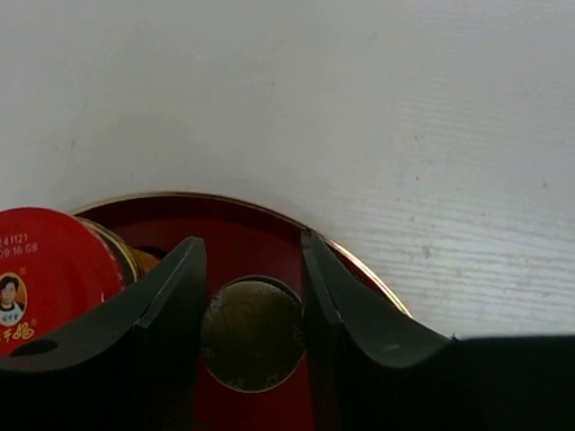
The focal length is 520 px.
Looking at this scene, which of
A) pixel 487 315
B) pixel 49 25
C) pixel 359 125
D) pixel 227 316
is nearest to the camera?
pixel 227 316

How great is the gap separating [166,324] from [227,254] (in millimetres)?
178

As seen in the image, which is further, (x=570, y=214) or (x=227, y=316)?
(x=570, y=214)

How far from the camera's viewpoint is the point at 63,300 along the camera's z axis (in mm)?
155

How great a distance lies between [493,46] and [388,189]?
0.365ft

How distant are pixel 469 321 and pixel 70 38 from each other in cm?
29.7

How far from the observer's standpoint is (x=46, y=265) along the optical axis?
157 mm

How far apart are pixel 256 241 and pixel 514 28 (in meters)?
0.204

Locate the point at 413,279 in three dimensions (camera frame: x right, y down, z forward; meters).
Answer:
(0.069, 0.035, 0.289)

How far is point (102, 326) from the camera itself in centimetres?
8.4

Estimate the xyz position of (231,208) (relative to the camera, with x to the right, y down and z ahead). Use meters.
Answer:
(-0.031, -0.004, 0.281)

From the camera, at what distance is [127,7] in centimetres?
32.5

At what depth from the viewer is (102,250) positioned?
0.159 meters

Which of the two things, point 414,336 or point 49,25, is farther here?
point 49,25

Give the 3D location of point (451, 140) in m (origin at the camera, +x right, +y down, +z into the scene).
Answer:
(0.095, -0.044, 0.301)

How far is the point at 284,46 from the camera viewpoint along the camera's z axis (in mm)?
316

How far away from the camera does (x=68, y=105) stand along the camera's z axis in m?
0.315

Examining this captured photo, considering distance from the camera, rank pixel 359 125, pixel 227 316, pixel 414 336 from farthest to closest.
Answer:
1. pixel 359 125
2. pixel 227 316
3. pixel 414 336

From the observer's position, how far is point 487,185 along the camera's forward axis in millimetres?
296

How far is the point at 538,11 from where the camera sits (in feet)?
1.027

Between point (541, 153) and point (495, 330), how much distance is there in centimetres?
10.4

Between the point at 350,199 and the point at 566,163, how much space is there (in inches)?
4.93

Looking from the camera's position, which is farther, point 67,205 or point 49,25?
point 49,25
